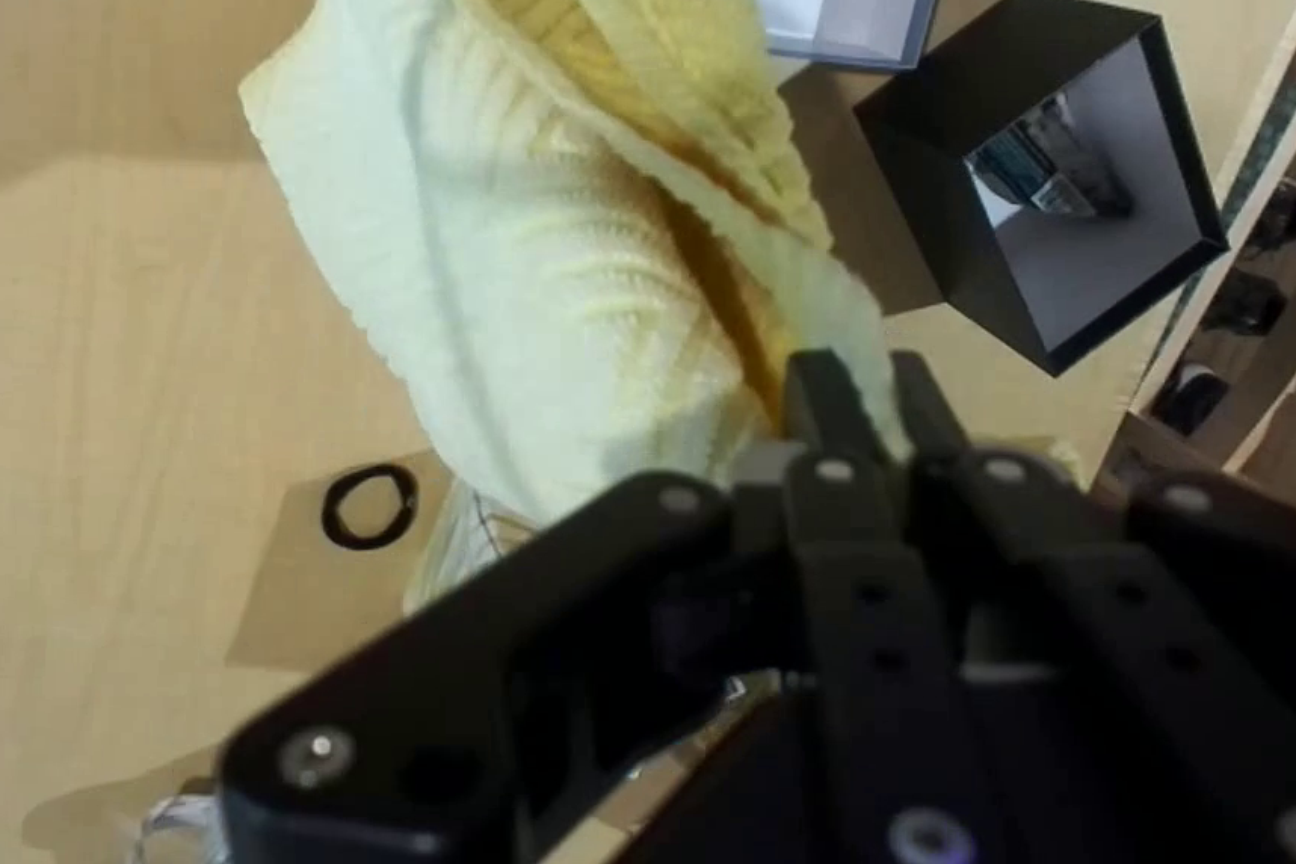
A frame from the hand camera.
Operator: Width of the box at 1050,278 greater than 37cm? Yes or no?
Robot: No
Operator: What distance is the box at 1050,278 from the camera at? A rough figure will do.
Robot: 64cm
